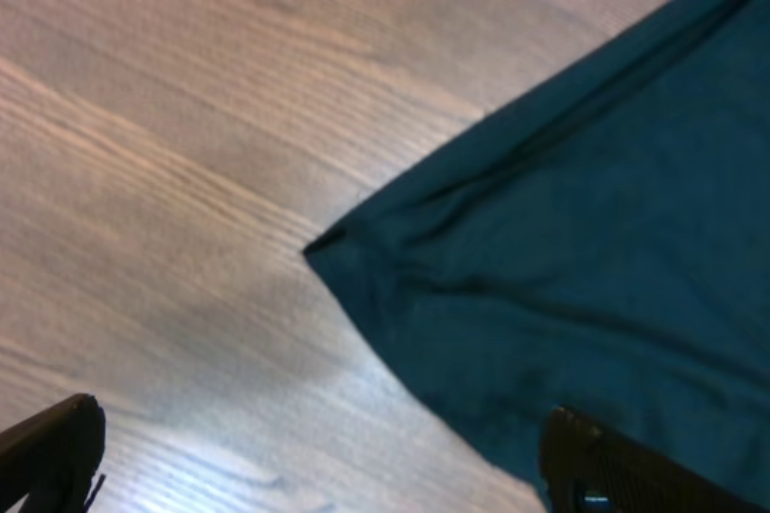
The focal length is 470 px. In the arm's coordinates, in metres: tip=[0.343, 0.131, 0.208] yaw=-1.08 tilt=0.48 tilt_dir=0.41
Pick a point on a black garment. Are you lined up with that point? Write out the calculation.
Black garment: at (549, 275)
Spot straight below the gripper: (310, 314)
Offset right in the picture ≈ 0.163 m
Offset up in the picture ≈ 0.026 m
Picture right, in the arm's axes = (cos(yaw), sin(yaw)) = (cos(-1.08), sin(-1.08)) = (0.471, -0.882)
Picture up, in the arm's axes = (-sin(yaw), cos(yaw)) = (0.882, 0.471)
Move = offset right × picture right + offset up × picture up = 0.163 × (0.471, -0.882) + 0.026 × (0.882, 0.471) = (0.100, -0.132) m
Goal = tip + move = (0.343, 0.131) + (0.100, -0.132) = (0.443, -0.001) m
Distance to move = √(0.100² + (-0.132)²) = 0.166 m
Lined up (within 0.02 m)? 0.166 ≥ 0.02, so no
